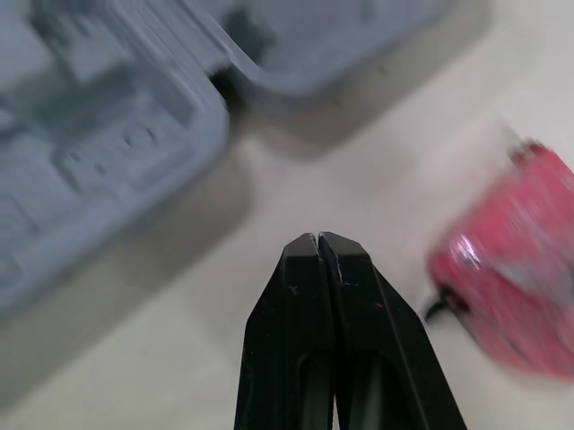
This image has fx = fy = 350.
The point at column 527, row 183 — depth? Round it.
11 cm.
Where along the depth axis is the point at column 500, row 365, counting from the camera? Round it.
10 cm, roughly.
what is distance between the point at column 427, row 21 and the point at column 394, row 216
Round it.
7 cm or so.
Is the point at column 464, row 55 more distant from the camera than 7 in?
no
